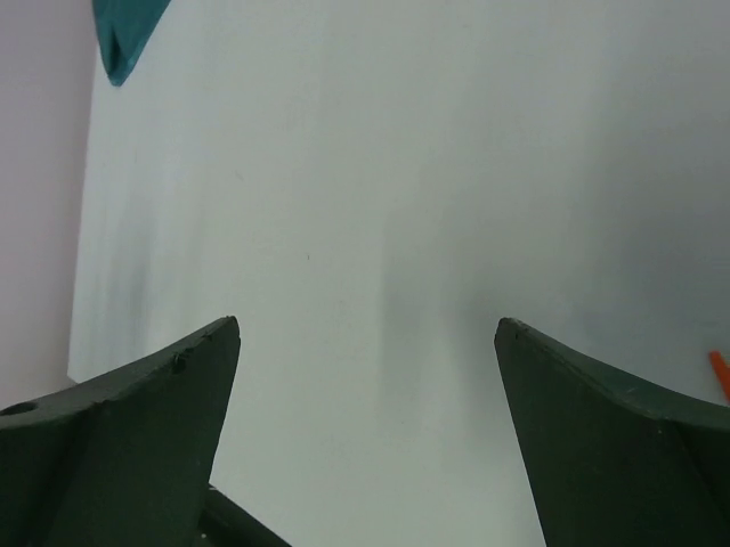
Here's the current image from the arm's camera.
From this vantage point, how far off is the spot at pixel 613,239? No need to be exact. 17 centimetres
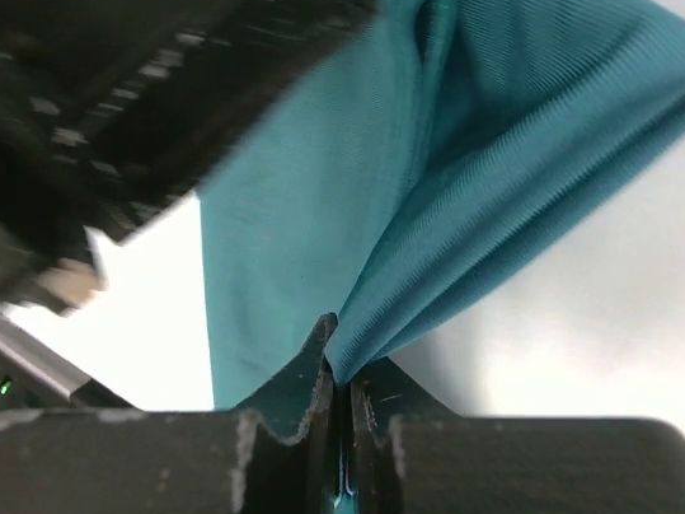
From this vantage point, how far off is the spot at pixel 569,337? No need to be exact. 16 centimetres
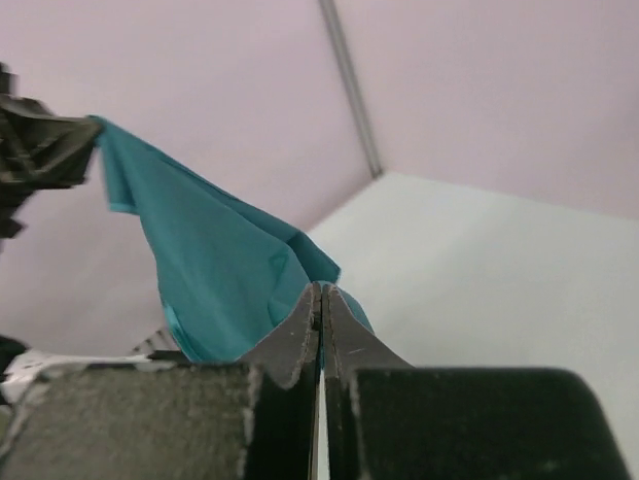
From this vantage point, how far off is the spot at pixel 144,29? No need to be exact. 74 centimetres
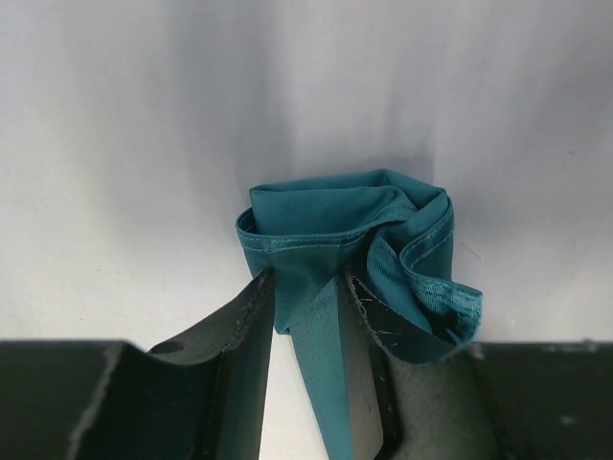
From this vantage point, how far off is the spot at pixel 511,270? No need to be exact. 18 centimetres
